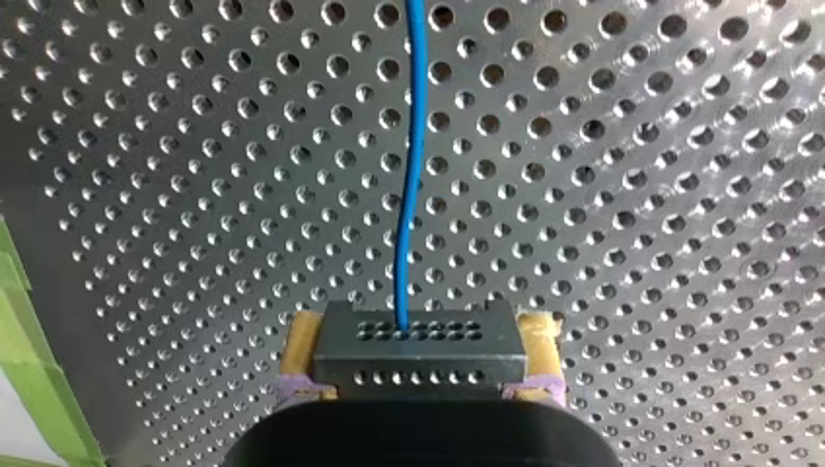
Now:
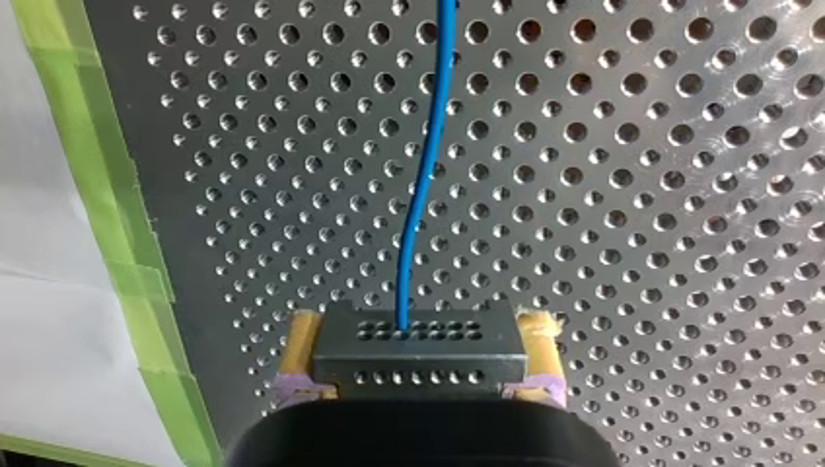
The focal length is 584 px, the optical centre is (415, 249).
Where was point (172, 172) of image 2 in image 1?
[13, 149]
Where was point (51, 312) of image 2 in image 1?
out of view
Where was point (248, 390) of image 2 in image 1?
[119, 381]
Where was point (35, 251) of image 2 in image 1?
out of view
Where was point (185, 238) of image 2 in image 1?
[35, 221]
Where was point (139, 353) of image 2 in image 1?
out of view
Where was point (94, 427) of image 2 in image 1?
out of view
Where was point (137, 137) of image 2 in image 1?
out of view
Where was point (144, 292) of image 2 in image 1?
out of view
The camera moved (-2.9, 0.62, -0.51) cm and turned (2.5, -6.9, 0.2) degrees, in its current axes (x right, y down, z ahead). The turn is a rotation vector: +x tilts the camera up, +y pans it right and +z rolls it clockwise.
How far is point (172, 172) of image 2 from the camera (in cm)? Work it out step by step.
Match in image 1: (13, 149)
Lens distortion: small
Corrected for the turn = (13, 149) rotated by (-2.5, 6.9, -0.2) degrees = (111, 182)
Shift in x = 111 - 172 = -61 px
Pixels from centre = 111 - 415 = -304 px
Depth = (focal length * move right - pixels from centre * move ahead) / shift = (584 * (-2.9) - (-304) * (-0.51)) / (-61) = (-1693.6 - 155.04) / (-61) = -1848.64 / (-61) = 30.3 cm
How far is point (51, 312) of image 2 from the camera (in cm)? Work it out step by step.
Match in image 1: out of view, so can't triangulate
Depth by eye ~ 40.9 cm
